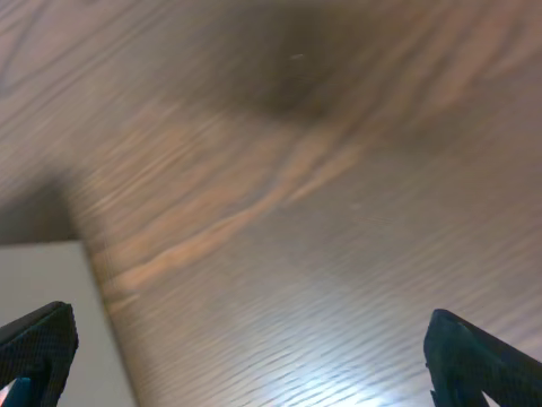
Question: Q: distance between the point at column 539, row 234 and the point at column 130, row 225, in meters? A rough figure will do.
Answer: 0.29 m.

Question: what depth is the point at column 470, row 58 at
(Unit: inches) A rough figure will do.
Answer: 10 in.

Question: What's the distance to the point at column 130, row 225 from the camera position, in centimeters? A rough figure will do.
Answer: 30 cm.

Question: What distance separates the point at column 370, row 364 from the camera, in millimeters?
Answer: 252 mm.

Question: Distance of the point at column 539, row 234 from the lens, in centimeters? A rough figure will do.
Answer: 24 cm.

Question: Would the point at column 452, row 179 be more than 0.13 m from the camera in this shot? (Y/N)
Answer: Y.

